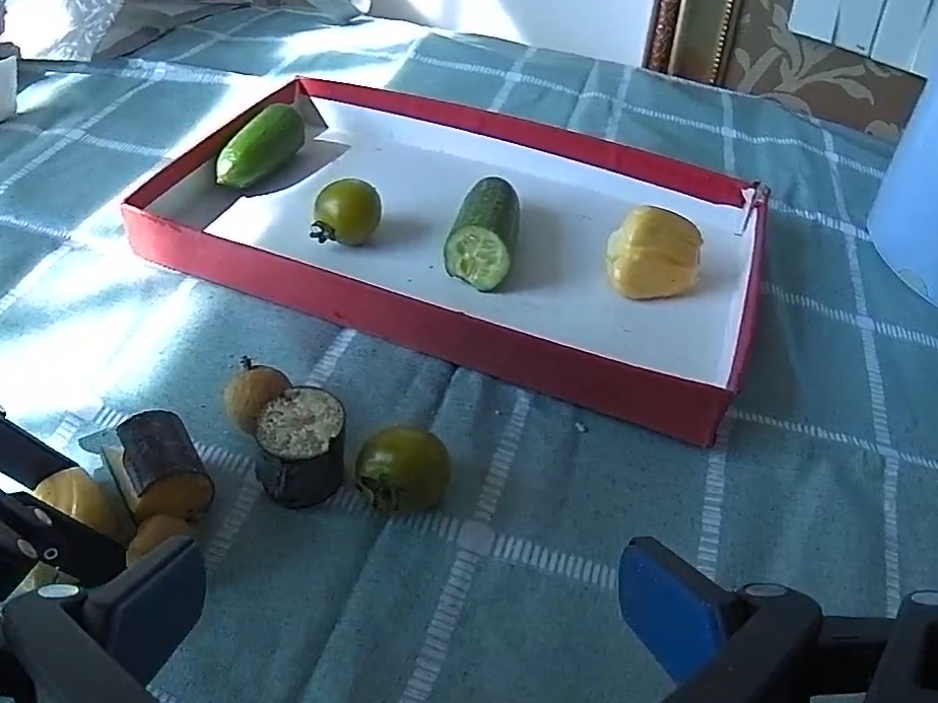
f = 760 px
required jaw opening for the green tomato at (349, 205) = 34 mm
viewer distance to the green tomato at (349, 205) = 380 mm
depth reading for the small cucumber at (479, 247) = 367 mm
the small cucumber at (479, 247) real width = 32 mm
